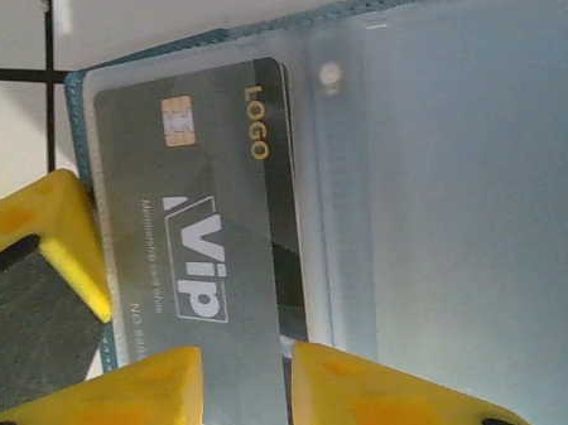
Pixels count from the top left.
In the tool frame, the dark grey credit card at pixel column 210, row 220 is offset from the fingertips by 0.8 cm left, 1.4 cm up and 3.2 cm forward.
